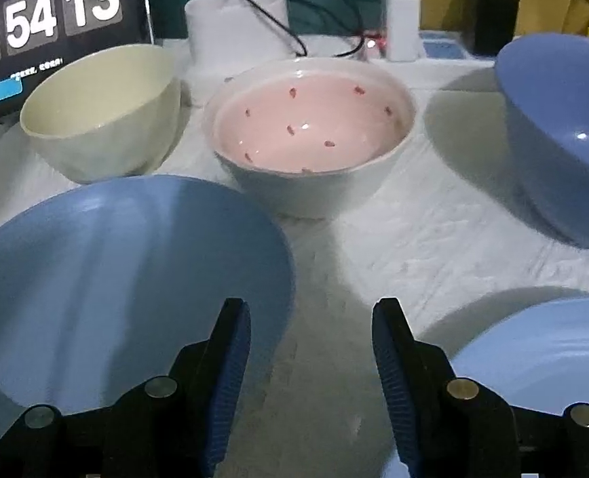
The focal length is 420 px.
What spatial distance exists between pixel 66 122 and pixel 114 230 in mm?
116

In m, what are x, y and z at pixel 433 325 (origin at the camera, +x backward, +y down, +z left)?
(-0.197, 0.044, -0.068)

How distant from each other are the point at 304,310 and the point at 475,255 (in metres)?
0.100

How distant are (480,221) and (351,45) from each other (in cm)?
23.4

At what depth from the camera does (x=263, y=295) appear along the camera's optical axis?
0.194m

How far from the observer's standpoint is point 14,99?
33.3 centimetres

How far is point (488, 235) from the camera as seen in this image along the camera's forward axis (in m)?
0.229

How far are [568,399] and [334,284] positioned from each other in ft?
0.437

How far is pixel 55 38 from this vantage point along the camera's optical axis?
12.69 inches

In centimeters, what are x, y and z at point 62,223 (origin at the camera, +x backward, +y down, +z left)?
(-23.9, -0.7, 14.8)

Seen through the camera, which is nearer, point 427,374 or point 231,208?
point 427,374

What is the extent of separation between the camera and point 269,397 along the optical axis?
0.601ft

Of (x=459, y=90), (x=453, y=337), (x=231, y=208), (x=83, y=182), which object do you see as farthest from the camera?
(x=459, y=90)

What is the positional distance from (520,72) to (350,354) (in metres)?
0.192

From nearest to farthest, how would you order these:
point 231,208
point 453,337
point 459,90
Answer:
point 453,337 → point 231,208 → point 459,90

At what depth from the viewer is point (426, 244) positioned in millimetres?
230

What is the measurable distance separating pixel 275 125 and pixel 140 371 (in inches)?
7.06

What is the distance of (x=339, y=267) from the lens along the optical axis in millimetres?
226

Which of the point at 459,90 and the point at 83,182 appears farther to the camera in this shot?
the point at 459,90

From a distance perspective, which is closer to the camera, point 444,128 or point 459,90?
point 444,128

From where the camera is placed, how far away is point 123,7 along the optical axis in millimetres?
326

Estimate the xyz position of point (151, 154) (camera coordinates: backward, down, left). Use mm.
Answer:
(-265, -55, 96)

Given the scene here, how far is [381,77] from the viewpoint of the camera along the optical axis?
25.0cm
